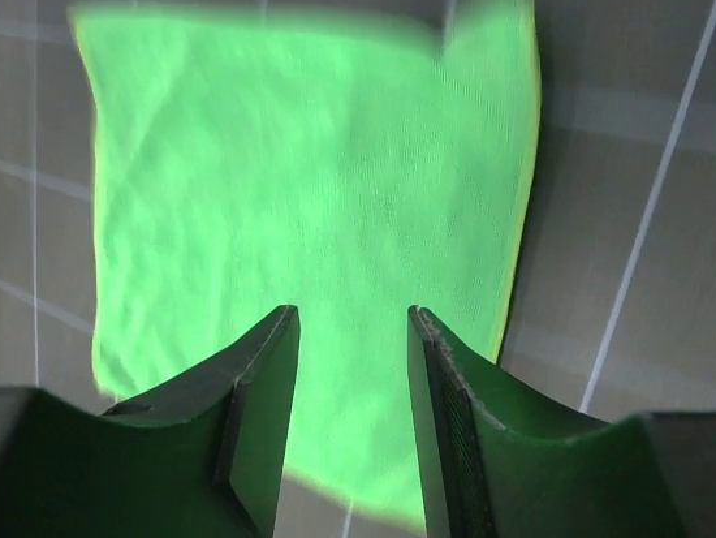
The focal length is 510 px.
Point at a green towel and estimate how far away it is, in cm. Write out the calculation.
Pixel: (330, 164)
Opposite edges: (304, 11), (327, 493)
Span in pixels = √((327 - 304)² + (493 - 11)²) = 483 px
Actual span ≈ 28.4 cm
Depth = focal length × actual span / span in pixels = 510 × 28.4 / 483 = 30.0 cm
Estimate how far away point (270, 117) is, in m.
0.290
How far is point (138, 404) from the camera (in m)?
0.071
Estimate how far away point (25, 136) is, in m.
0.401
